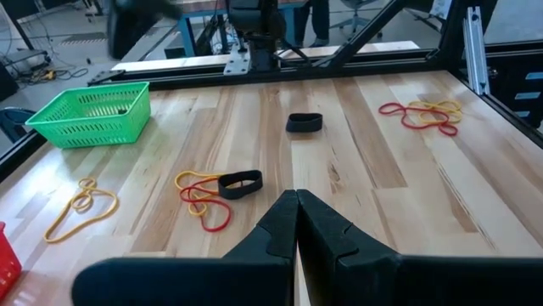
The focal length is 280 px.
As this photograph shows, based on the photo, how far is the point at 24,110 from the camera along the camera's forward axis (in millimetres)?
453

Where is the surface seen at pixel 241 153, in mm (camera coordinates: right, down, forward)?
(-45, -3, 389)

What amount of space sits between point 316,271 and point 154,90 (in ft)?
1.929

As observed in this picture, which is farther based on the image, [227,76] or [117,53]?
[227,76]

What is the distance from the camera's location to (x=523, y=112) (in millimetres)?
581

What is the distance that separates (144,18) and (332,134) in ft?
0.940

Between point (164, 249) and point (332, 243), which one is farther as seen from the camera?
point (164, 249)

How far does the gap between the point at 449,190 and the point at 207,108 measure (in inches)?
15.40

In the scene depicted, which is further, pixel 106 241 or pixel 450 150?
pixel 450 150

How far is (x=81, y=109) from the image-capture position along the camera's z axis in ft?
1.598

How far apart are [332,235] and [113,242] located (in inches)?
11.66

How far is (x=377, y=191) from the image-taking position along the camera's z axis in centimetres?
31.4

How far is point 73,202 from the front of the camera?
13.37 inches

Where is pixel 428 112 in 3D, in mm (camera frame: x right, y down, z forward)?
(244, -67, 428)

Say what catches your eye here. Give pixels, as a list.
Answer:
- dark band [305, 123]

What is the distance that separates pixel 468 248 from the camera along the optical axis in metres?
0.251

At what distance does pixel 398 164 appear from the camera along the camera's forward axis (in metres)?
0.345

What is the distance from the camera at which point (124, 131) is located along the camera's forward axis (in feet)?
1.348
